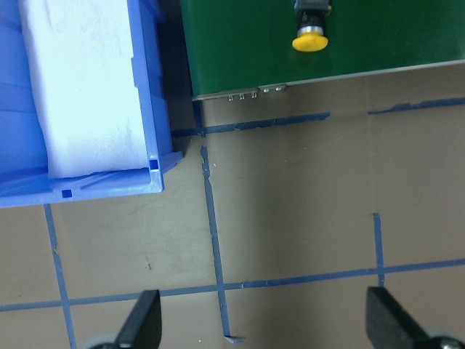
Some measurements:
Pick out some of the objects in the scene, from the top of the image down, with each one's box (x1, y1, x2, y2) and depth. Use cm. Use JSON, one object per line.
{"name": "blue plastic bin", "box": [0, 0, 182, 208], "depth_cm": 41.6}
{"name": "white foam sheet", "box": [18, 0, 147, 177], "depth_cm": 43.5}
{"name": "green board", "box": [181, 0, 465, 96], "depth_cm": 39.5}
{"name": "yellow push button", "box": [292, 32, 328, 52], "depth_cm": 37.1}

